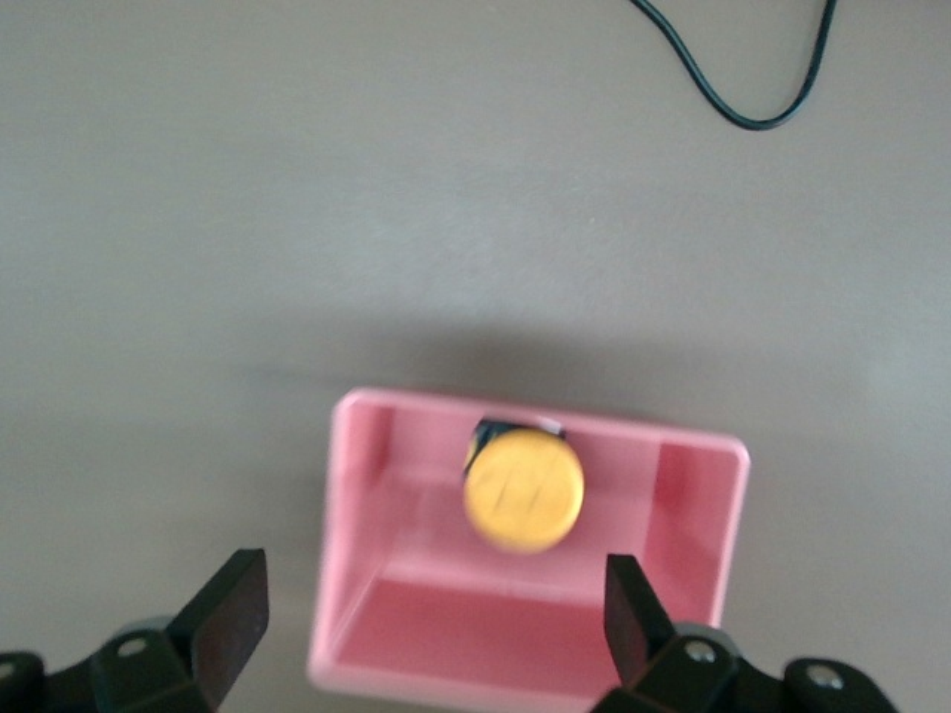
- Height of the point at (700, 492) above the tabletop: 0.040m.
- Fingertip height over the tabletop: 0.115m.
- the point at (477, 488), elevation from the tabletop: 0.080m.
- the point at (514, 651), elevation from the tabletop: 0.038m.
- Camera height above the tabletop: 0.272m.
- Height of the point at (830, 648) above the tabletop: 0.000m.
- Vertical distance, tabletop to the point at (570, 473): 0.079m.
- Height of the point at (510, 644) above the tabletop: 0.034m.
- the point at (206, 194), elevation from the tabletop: 0.000m.
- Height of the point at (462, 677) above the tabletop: 0.058m.
